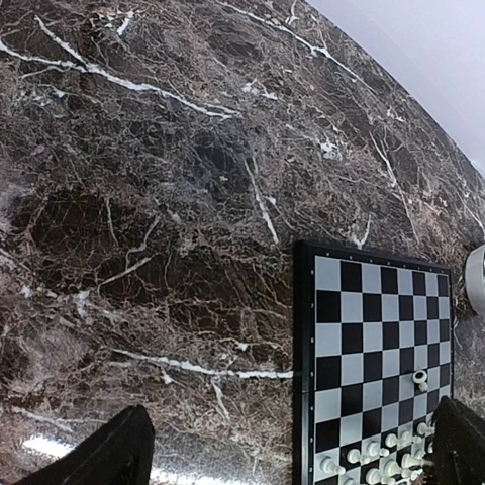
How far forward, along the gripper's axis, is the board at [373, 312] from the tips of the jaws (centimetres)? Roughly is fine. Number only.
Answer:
24
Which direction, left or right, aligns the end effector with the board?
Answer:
right
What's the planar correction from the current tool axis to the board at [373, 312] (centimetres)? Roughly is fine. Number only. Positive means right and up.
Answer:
(9, -13)
